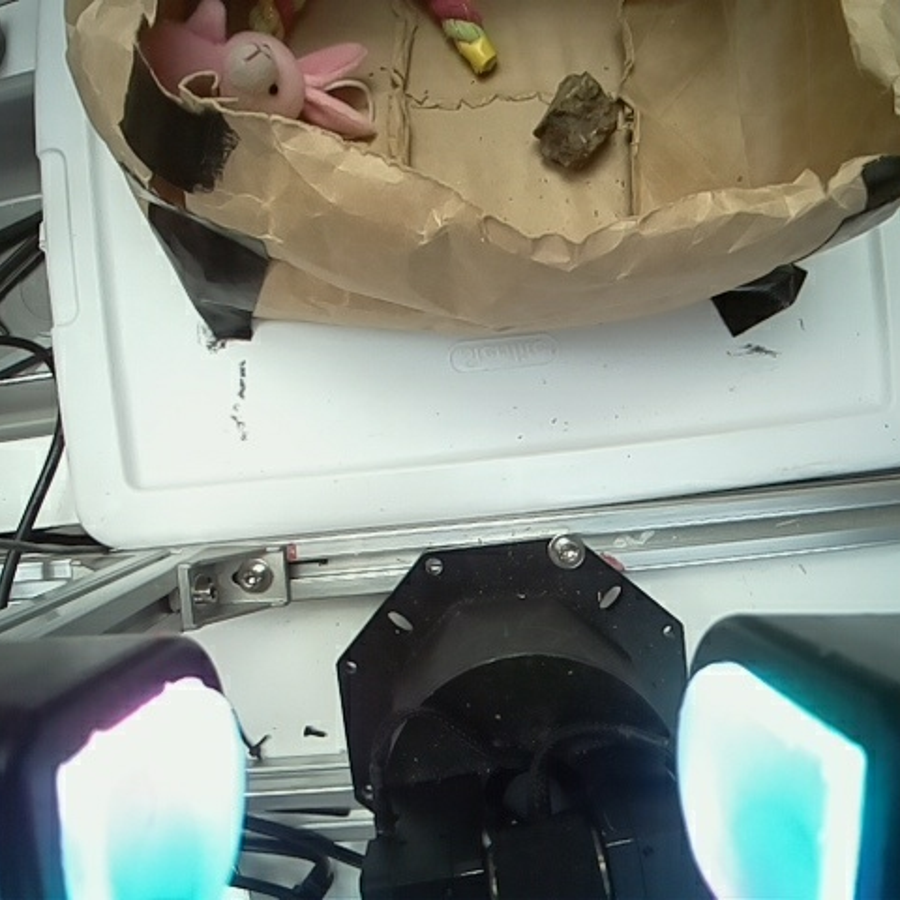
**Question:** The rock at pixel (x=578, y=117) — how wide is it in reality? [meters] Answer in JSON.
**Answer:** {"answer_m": 0.029}

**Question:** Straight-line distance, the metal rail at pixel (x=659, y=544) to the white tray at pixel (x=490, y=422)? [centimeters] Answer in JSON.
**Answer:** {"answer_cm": 9.2}

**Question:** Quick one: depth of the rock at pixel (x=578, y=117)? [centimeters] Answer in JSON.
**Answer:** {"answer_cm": 25.6}

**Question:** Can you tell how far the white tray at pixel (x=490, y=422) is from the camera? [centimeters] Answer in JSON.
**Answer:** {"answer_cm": 27.9}

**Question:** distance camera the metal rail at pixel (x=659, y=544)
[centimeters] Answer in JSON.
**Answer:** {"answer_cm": 27.3}

